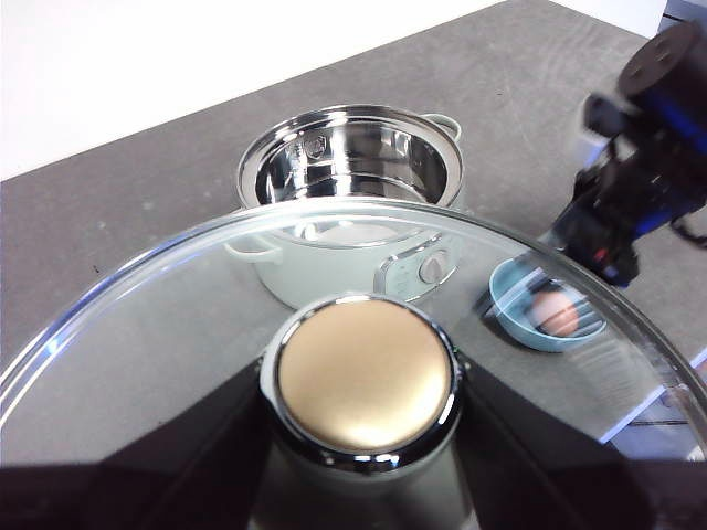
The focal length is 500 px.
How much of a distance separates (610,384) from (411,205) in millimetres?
374

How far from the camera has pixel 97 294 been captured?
16.8 centimetres

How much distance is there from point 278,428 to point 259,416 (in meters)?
0.015

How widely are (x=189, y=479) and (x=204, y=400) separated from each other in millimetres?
26

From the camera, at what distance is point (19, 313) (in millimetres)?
593

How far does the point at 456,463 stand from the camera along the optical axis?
0.382 feet

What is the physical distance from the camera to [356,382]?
9.7cm

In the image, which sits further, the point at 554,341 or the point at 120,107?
the point at 120,107

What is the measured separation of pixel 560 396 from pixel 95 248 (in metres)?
0.586

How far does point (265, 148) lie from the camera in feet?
1.843

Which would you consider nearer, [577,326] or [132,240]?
[577,326]

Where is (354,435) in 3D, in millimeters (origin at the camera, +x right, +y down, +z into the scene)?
(-1, 30, 90)

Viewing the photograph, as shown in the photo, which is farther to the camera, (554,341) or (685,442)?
(554,341)

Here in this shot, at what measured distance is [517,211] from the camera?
0.656 metres

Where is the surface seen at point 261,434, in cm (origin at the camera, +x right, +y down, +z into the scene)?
(-2.2, 3.7, 11.0)

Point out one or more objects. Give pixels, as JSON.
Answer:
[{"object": "clear glass lid", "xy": [365, 381]}]

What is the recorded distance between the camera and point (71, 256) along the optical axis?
2.136ft

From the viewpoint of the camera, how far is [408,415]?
9.2 centimetres
